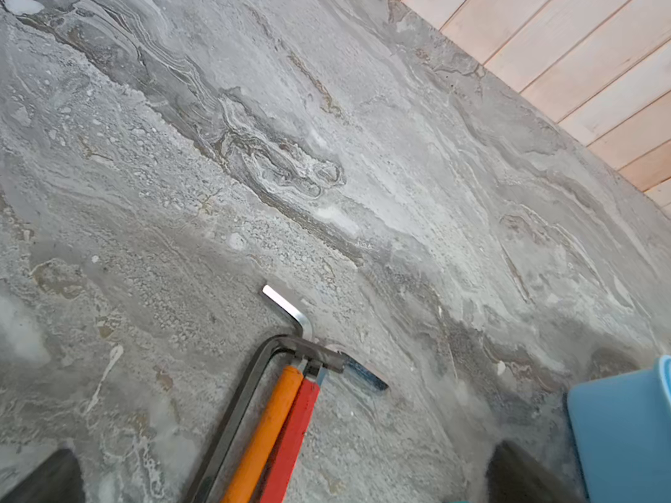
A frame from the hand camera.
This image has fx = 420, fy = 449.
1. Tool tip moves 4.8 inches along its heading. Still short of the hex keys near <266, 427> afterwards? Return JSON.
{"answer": false}
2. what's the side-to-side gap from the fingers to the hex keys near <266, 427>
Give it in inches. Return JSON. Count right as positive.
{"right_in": -0.3}
